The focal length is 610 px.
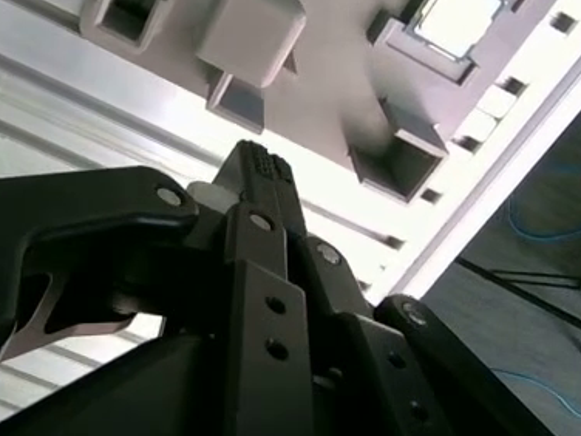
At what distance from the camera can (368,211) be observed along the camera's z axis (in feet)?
1.32

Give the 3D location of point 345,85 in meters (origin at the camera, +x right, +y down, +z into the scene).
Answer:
(0.030, -0.074, 0.350)

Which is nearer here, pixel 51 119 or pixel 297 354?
pixel 297 354

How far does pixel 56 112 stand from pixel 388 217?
21.8 centimetres

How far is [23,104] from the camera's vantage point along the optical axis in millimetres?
349

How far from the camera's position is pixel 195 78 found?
0.34 m

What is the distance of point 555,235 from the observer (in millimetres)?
1467

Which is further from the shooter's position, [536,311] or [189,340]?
[536,311]

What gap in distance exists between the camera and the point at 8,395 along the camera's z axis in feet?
1.55

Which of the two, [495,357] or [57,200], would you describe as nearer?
[57,200]

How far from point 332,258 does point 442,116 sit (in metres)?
0.26

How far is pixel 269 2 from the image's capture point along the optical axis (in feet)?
0.62

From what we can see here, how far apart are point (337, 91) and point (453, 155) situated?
8.6cm

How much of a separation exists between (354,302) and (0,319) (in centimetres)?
6.6

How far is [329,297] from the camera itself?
0.11 metres

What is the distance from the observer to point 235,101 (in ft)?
1.07

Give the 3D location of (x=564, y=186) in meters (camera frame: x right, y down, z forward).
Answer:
(0.586, -0.068, 1.399)

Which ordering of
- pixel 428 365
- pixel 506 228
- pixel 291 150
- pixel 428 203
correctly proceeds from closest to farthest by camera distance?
1. pixel 428 365
2. pixel 291 150
3. pixel 428 203
4. pixel 506 228

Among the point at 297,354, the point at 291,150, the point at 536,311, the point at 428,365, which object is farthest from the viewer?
the point at 536,311

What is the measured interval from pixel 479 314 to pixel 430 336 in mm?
1541

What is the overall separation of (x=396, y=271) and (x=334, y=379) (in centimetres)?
33.5

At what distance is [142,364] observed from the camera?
0.08m

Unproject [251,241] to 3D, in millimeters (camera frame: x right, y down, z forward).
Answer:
(-7, 4, 111)
